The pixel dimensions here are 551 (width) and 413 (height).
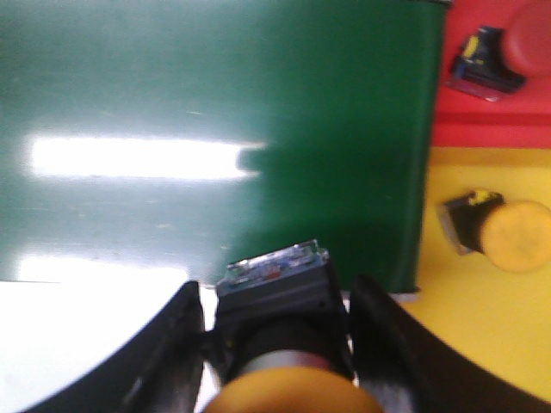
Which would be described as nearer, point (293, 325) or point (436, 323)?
point (293, 325)

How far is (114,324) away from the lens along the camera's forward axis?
0.980 ft

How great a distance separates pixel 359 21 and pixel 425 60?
39 mm

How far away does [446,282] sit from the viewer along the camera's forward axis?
291mm

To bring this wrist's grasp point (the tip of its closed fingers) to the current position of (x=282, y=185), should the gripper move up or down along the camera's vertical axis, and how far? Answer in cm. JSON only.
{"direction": "up", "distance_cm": 3.8}

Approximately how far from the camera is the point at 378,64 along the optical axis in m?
0.214

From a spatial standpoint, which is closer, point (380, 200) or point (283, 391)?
point (283, 391)

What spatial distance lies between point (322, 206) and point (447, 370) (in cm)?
15.0

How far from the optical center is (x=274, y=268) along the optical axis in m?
0.116

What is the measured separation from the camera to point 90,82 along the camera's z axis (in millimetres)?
213

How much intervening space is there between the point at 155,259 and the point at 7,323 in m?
0.159

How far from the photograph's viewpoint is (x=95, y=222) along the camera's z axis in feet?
0.719

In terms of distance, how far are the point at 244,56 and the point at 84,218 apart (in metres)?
0.117

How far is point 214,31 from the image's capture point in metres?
0.212

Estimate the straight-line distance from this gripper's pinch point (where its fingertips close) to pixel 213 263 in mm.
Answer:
109

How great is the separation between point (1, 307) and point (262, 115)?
0.236 metres

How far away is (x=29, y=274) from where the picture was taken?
22.1cm

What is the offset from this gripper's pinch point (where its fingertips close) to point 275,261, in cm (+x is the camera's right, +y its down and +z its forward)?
(-0.1, -1.4, 0.2)

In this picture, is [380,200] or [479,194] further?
[479,194]

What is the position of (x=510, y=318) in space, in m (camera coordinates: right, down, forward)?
(0.159, 0.083, 0.292)

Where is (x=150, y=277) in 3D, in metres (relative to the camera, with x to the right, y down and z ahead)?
(-0.067, 0.042, 0.221)

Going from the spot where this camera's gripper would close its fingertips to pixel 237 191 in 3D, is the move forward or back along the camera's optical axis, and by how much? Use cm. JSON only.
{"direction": "forward", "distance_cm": 10.1}

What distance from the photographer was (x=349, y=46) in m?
0.213

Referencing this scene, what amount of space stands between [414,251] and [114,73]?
0.179m

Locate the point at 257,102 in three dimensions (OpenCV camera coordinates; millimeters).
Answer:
(-11, -48, 215)

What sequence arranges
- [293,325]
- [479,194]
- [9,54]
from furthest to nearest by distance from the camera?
[479,194] → [9,54] → [293,325]

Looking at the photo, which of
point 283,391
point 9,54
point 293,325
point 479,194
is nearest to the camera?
point 283,391
